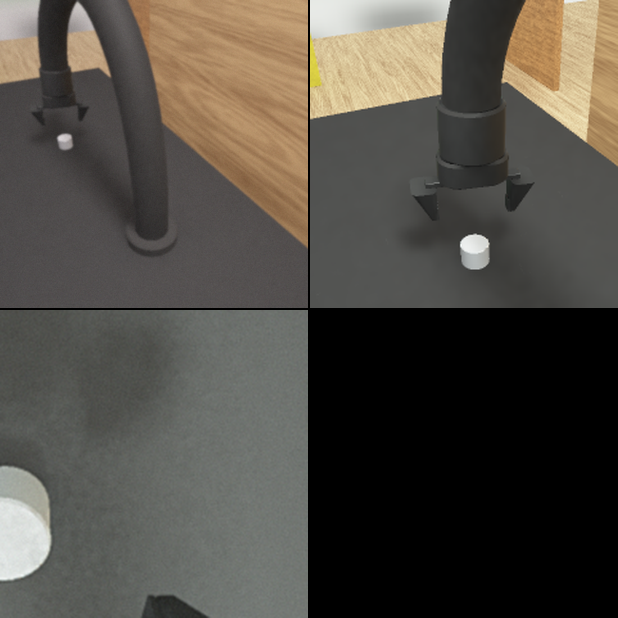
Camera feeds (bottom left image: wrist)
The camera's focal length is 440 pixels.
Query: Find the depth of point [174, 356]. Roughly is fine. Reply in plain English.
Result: Looks like 6 in.
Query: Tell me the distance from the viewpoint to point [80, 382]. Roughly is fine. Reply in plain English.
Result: Its depth is about 6 in.
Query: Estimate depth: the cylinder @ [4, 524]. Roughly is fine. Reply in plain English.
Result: The cylinder @ [4, 524] sits about 5 in away.
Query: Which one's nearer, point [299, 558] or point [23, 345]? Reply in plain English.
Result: Point [23, 345], by the look of it.
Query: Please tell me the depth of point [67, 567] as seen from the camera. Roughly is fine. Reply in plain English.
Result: Somewhere near 7 in.
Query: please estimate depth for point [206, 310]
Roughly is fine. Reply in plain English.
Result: About 6 in.
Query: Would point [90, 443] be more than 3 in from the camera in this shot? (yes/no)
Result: Yes
